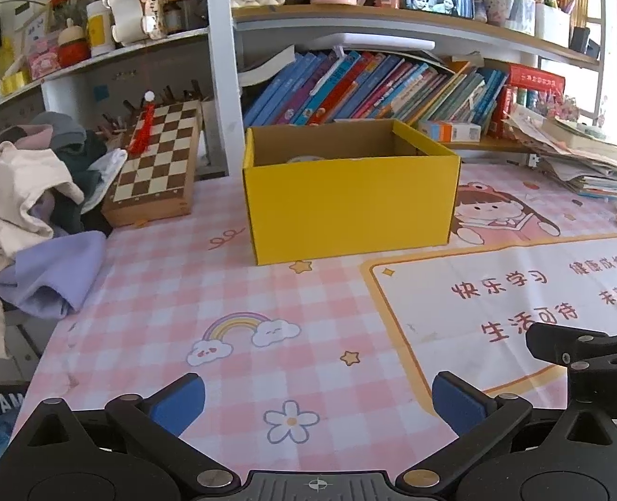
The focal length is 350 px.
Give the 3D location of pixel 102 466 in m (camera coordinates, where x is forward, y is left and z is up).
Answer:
(0.053, 0.043, -0.043)

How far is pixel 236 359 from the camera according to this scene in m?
0.288

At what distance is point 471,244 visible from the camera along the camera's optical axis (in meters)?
0.426

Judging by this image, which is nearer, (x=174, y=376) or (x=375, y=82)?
(x=174, y=376)

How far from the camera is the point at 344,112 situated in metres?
0.726

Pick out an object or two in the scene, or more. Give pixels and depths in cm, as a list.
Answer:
- pink checked desk mat (187, 295): 36.7 cm
- phone (438, 0): 55.7 cm
- chessboard (156, 163): 54.6 cm
- yellow cardboard box (348, 198): 37.2 cm

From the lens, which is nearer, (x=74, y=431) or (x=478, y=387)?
(x=74, y=431)

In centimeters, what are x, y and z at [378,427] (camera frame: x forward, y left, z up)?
(22.5, -5.0, -12.6)

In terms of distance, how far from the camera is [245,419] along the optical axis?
0.237 meters

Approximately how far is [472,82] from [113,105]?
92.9cm

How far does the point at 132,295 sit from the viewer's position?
0.371 metres

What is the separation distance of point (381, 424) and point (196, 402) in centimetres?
16.0

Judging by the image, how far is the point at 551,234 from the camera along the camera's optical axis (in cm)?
44.8

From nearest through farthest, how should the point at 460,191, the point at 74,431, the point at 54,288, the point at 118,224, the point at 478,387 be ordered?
1. the point at 74,431
2. the point at 478,387
3. the point at 54,288
4. the point at 118,224
5. the point at 460,191

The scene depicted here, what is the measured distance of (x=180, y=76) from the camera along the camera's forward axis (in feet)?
2.653

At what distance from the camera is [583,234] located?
0.450 metres

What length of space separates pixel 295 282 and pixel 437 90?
0.613 meters

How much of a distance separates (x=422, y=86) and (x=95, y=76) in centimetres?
85.0
